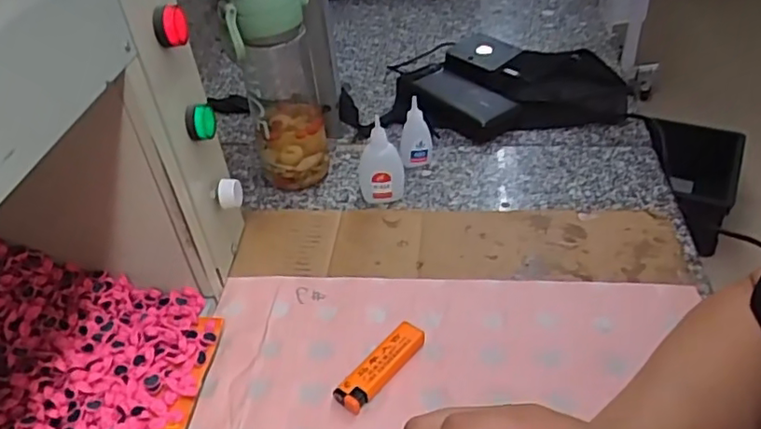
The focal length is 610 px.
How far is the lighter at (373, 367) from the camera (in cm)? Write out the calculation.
Endpoints: (417, 327), (342, 405)
Physical size ≈ 8.0 cm
Size in the image = sqrt((417 - 342)^2 + (405 - 327)^2) = 108 px
Distance = focal length * physical size / size in the image = 610 * 8.0 / 108 = 45.2 cm
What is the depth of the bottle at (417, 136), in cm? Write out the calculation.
Endpoints: (415, 95), (415, 167)
Physical size ≈ 7.8 cm
Size in the image = 167 - 95 = 72 px
Distance = focal length * physical size / size in the image = 610 * 7.8 / 72 = 66.1 cm
